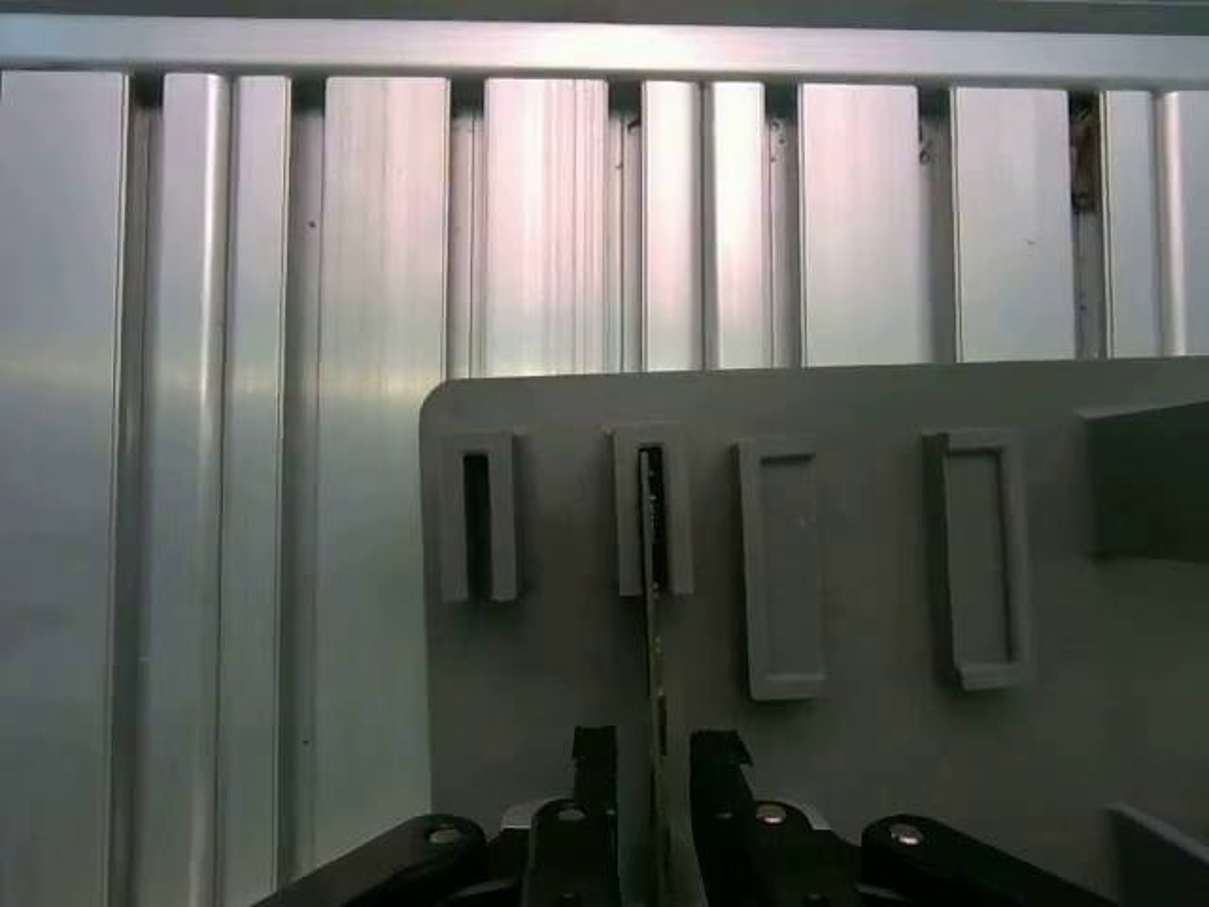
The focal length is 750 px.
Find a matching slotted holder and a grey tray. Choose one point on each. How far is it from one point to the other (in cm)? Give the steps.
Matching slotted holder: pixel (476, 528), depth ≈ 15.9 cm
Grey tray: pixel (550, 718), depth ≈ 17.4 cm
Gap across the image ≈ 4.8 cm
Depth gap = 17.4 − 15.9 = 1.5 cm
Distance = √(gap across the image² + depth gap²) = √(4.8² + 1.5²) = 5.0 cm
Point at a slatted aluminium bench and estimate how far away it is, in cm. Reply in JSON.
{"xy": [229, 378], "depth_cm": 18.3}
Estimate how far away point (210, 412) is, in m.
0.18
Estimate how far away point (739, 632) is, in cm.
17.3
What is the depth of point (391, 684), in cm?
18.0
